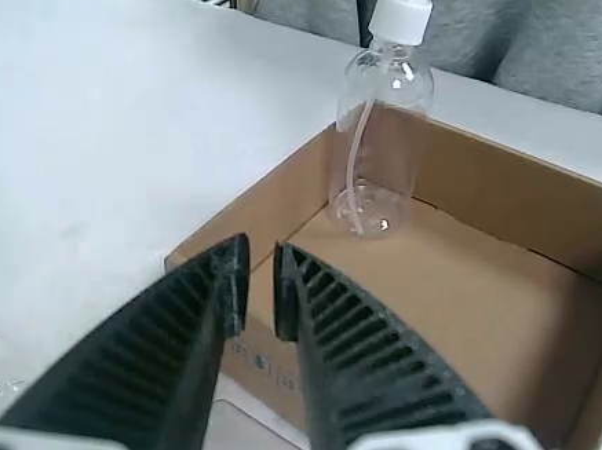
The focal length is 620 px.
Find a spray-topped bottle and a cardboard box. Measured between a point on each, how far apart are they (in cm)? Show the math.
Spray-topped bottle: pixel (386, 97), depth ≈ 28.9 cm
Cardboard box: pixel (524, 266), depth ≈ 33.1 cm
Difference in the image plane ≈ 11.6 cm
Depth difference = 33.1 − 28.9 = 4.2 cm
Distance = √(difference in the image plane² + depth difference²) = √(11.6² + 4.2²) = 12.3 cm
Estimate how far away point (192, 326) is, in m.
0.108
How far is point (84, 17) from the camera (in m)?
0.551
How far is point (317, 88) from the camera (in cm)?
48.6
